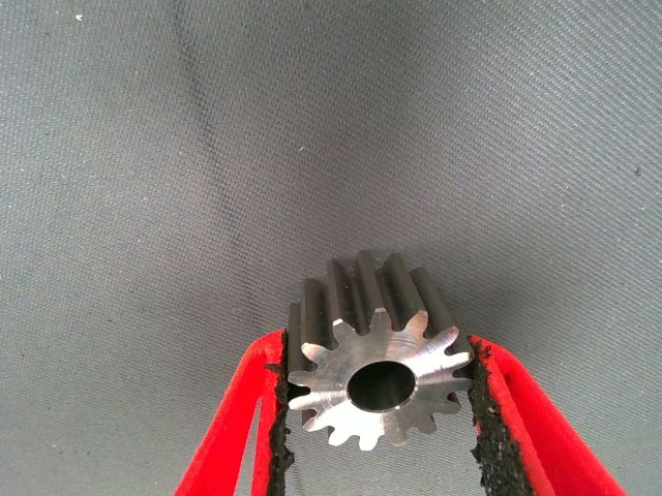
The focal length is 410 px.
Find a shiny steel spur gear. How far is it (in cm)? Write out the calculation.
Pixel: (378, 353)
Edges: (288, 351), (471, 351)
Size in the image = 471 - 288 = 183 px
Actual size ≈ 3.8 cm
Distance from the camera = focal length * actual size / size in the image = 410 * 3.8 / 183 = 8.5 cm
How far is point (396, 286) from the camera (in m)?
0.09
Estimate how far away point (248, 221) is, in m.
0.09
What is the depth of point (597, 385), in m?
0.13
